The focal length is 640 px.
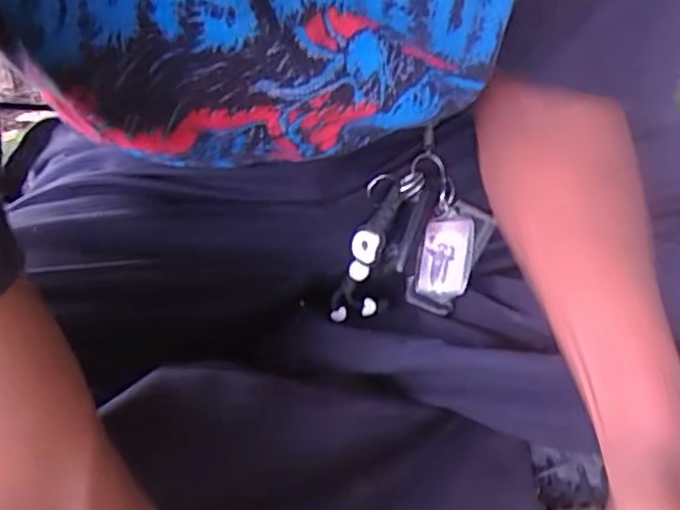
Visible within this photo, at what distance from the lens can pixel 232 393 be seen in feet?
1.061

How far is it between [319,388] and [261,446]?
0.164 ft

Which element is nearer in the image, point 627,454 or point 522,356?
point 627,454

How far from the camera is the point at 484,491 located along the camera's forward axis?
0.388 meters

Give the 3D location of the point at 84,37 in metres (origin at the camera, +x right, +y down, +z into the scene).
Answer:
(-0.098, -0.084, 0.246)

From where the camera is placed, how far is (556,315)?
31.9cm

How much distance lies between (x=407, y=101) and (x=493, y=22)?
69mm

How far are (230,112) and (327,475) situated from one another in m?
0.189

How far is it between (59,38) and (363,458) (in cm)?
25.3

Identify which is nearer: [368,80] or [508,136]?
[368,80]

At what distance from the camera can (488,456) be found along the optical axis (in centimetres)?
40.0

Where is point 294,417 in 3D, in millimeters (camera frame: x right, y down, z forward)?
(-24, 85, 340)

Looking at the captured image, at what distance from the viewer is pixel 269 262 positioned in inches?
16.70

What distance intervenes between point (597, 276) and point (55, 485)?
0.241 m

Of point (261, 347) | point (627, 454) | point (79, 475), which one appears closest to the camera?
point (79, 475)

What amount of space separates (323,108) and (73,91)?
10.7cm

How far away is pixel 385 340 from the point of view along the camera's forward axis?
0.404 meters

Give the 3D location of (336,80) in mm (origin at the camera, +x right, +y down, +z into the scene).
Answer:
(-1, -79, 286)

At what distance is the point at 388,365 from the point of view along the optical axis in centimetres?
40.1

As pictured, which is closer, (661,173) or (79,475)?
(79,475)

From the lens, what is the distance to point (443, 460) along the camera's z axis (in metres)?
0.385

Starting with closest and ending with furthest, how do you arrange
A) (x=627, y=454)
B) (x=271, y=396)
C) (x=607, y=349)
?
(x=627, y=454) < (x=607, y=349) < (x=271, y=396)

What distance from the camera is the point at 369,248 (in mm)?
440
